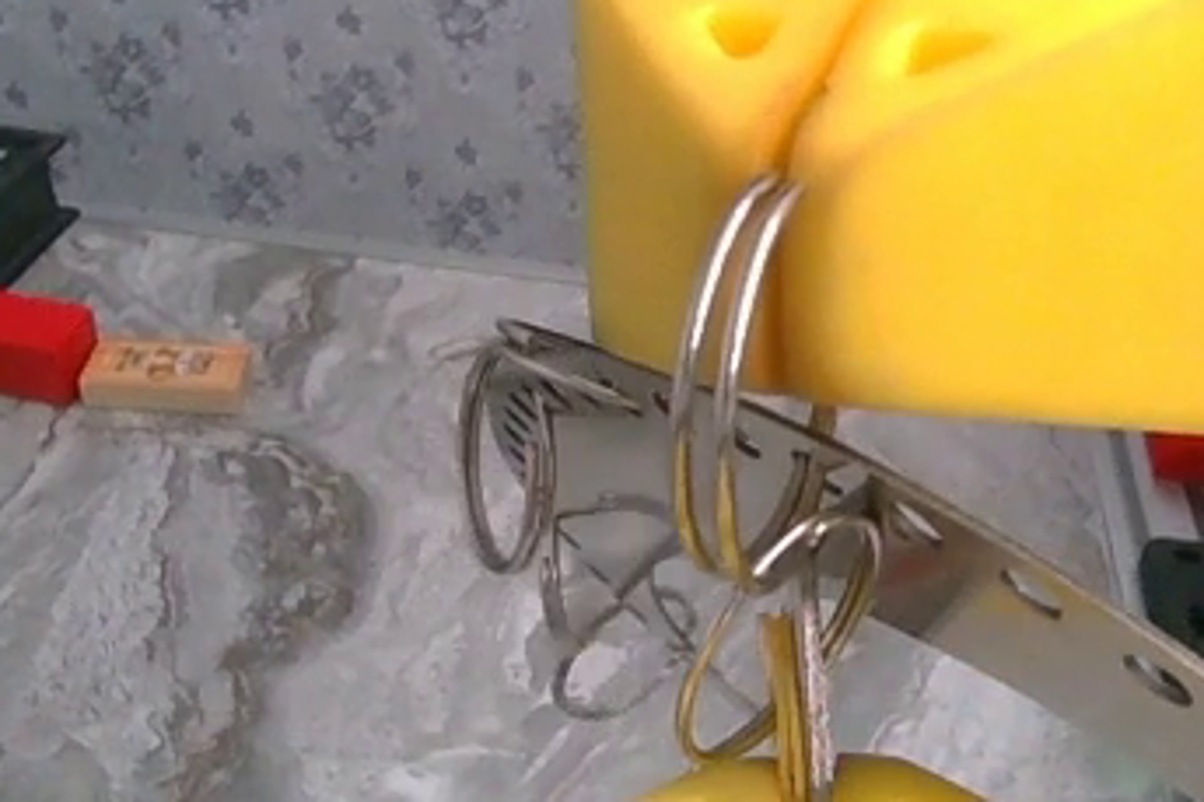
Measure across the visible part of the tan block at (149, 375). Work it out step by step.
Physical size ~ 6.4 cm
Opposite edges: (82, 373), (250, 379)
Apparent size = sqrt((250 - 82)**2 + (379 - 373)**2) = 168 px
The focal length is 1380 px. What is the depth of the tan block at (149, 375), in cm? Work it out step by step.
Distance = focal length * physical size / apparent size = 1380 * 6.4 / 168 = 52.6 cm
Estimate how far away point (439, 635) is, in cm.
47.9
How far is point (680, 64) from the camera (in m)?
0.08
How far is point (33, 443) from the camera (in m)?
0.53
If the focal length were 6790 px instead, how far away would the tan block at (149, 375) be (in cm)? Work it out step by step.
Distance = focal length * physical size / apparent size = 6790 * 6.4 / 168 = 258.7 cm
